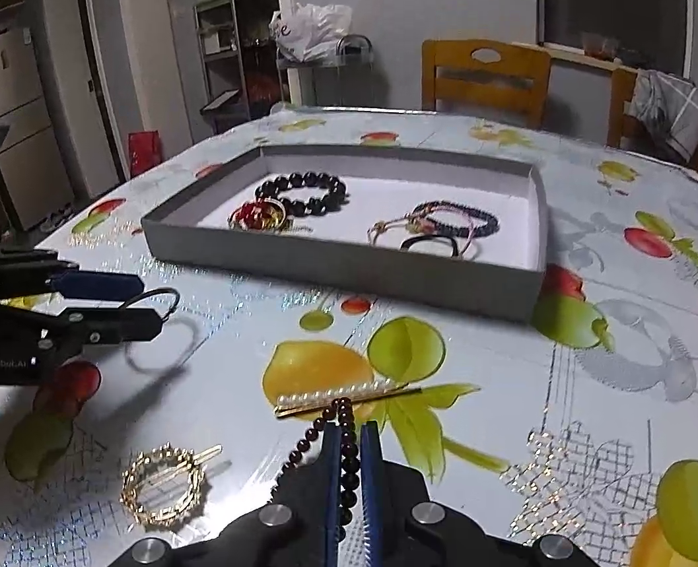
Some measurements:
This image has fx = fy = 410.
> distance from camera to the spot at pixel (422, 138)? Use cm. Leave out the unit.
54.8
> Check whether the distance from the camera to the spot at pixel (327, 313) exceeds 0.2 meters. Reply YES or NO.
YES
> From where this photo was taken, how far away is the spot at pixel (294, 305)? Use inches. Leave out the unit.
9.8
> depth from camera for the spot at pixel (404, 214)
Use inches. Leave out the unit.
13.4
